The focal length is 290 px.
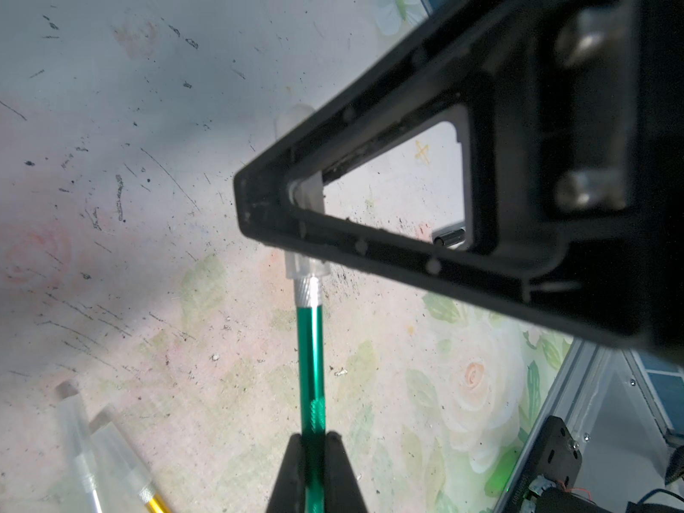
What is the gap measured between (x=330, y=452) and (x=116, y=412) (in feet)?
0.47

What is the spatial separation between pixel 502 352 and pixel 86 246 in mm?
382

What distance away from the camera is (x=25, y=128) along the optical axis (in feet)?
0.47

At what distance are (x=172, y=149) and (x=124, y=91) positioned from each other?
4.1 centimetres

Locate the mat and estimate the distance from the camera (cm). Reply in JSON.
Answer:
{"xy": [91, 222], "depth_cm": 15.4}

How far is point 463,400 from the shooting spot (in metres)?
0.29

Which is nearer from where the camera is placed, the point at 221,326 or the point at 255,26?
the point at 221,326

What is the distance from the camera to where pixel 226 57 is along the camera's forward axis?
213 millimetres

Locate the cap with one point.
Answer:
[307,268]

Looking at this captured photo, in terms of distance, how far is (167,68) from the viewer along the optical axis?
0.19 meters

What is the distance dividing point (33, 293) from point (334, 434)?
171 millimetres

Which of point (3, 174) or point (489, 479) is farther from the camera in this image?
point (489, 479)

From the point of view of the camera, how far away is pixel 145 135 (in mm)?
176

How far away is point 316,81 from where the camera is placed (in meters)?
0.25

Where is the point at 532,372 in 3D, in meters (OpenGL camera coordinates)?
(0.222, -0.129, -0.356)

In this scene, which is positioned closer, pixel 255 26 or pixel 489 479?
pixel 255 26

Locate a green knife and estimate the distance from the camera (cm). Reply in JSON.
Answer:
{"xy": [310, 355], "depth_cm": 7.8}

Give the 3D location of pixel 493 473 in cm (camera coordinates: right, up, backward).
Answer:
(15.3, -20.8, -29.9)

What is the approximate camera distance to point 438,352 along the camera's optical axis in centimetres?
28.1

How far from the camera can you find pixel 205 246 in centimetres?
18.5
